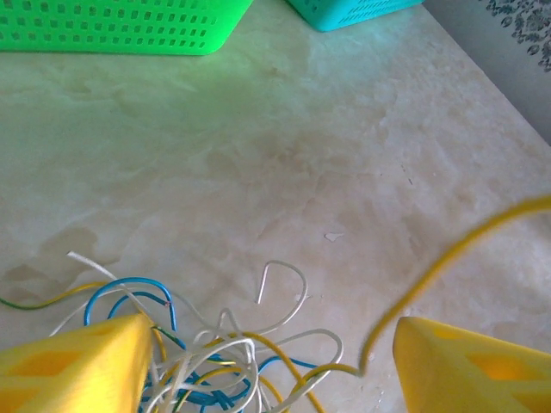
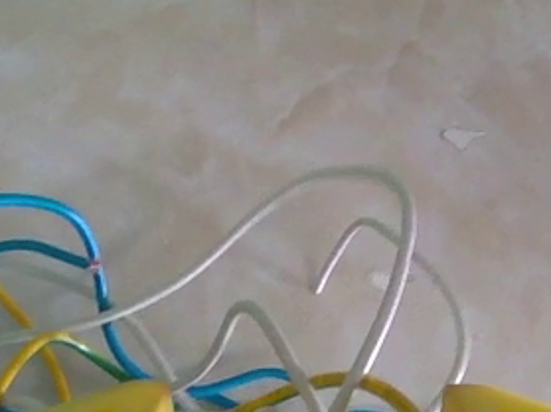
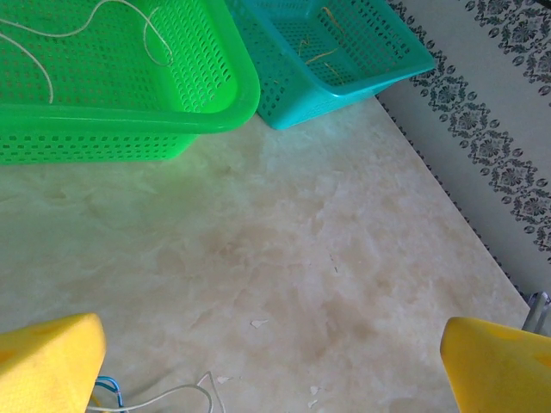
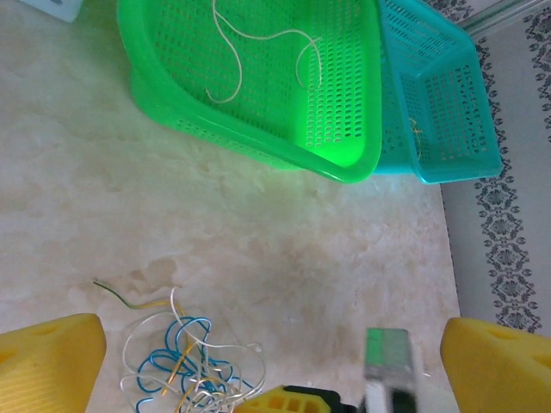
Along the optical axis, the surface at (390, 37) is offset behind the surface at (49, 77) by 14.7 cm.
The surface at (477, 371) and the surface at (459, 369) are 0.8 cm apart.
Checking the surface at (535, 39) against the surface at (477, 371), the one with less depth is the surface at (477, 371).
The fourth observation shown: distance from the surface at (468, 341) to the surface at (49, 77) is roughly 30.0 cm
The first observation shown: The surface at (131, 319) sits 8.5 cm from the camera.
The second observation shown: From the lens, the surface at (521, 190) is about 21.7 cm away.
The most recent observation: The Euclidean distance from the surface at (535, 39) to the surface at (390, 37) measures 44.3 cm.
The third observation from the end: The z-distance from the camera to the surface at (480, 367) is 18.8 cm.
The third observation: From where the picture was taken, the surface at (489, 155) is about 57.6 cm away.
